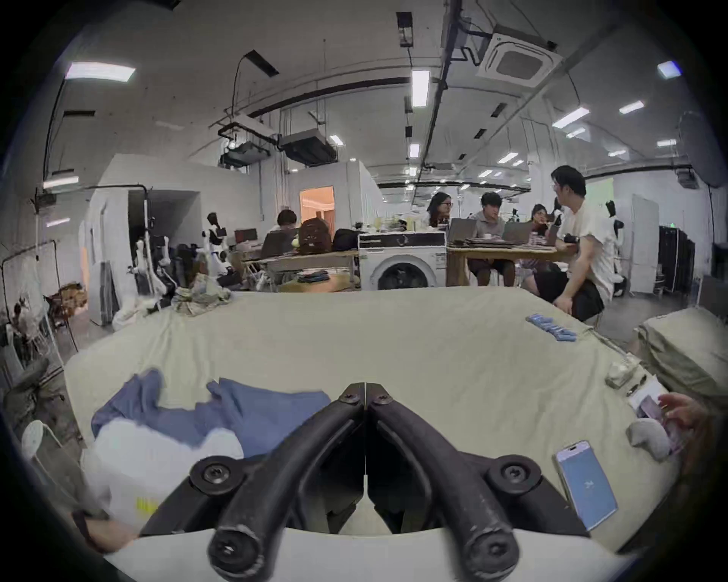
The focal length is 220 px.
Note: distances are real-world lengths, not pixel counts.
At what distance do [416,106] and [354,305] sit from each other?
456.9cm

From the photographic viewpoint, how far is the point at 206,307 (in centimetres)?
86.9

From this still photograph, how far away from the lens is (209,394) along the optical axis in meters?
0.343

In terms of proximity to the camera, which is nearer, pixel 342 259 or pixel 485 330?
pixel 485 330

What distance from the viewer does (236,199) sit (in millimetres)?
4939

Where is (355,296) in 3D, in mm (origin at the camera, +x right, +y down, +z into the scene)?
(-38, 26, 1012)

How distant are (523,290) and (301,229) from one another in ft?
4.804

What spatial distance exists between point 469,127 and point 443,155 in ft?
5.101

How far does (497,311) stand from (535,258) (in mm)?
915

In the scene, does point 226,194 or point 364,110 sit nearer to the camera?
point 226,194

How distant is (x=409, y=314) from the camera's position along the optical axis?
0.742 meters

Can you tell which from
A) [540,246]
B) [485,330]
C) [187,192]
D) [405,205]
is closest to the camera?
[485,330]

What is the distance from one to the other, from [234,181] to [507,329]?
21.828 feet

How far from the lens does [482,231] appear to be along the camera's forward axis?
1935 millimetres

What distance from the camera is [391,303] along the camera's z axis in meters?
0.876

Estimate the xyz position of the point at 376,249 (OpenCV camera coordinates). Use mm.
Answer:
(84, -275, 1413)

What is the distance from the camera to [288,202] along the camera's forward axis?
6165 mm

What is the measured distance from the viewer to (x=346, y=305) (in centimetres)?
88.2

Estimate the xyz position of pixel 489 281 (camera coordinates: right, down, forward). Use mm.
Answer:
(1282, -98, 1962)

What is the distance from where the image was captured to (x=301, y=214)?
20.589 feet

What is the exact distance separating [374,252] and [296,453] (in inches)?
55.11

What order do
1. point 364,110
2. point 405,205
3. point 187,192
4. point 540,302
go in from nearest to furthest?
point 540,302 → point 187,192 → point 364,110 → point 405,205

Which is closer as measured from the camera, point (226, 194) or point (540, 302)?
point (540, 302)
